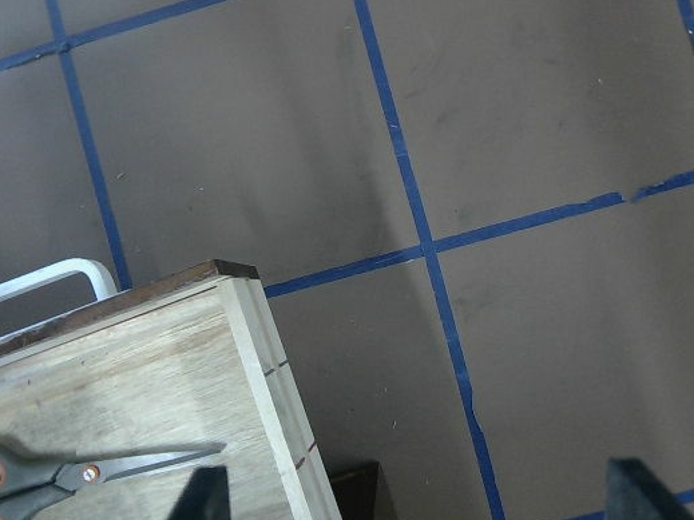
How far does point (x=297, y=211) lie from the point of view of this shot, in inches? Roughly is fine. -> 20 in
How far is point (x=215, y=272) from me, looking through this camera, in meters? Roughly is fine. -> 0.32 m
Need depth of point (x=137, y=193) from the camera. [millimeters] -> 508 mm
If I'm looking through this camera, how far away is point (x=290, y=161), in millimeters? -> 495 mm
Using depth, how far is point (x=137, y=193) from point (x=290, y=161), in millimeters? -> 128 mm
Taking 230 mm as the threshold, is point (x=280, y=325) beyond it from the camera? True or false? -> True
